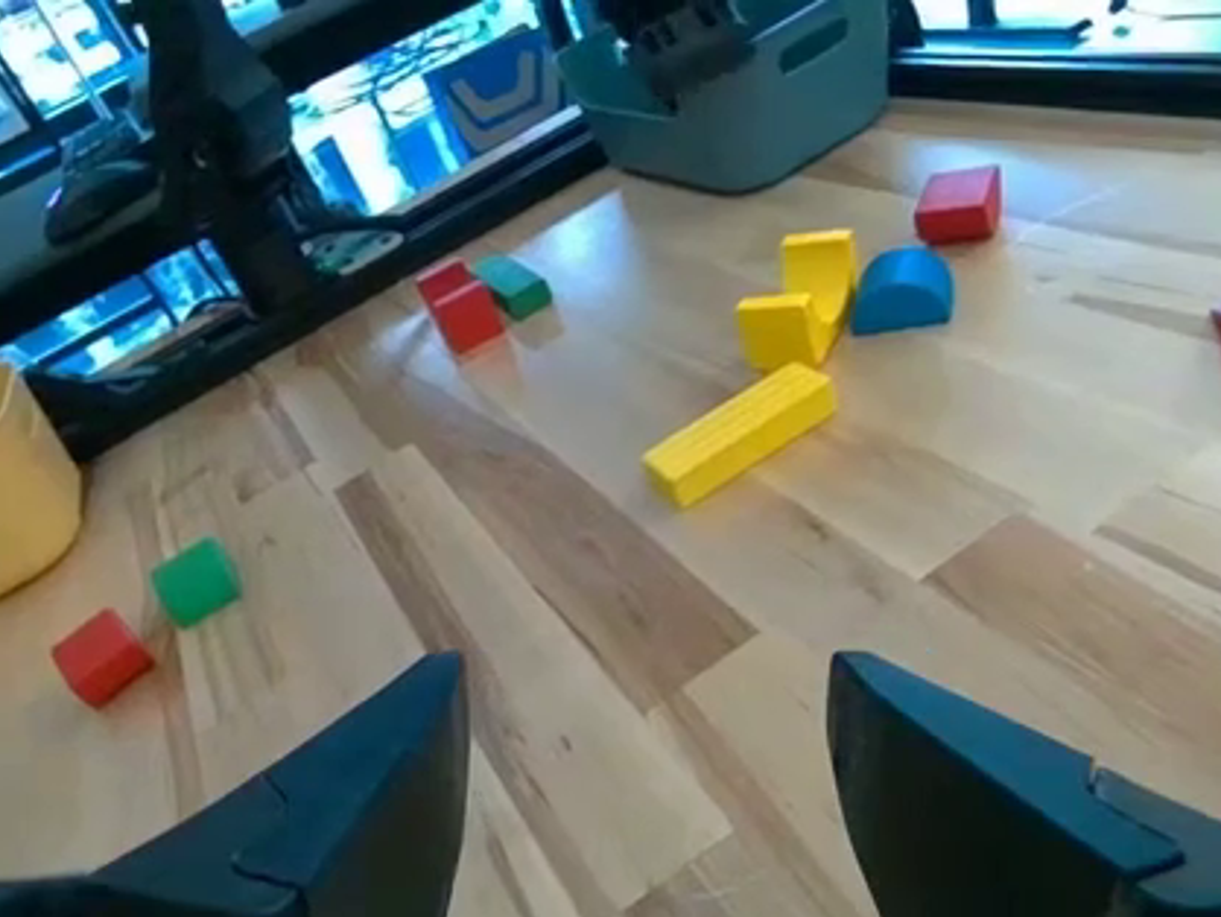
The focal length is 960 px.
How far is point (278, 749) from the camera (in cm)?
32.5
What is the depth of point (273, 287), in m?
0.624
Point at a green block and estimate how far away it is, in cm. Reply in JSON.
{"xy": [197, 582], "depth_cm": 40.5}
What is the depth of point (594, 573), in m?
0.334
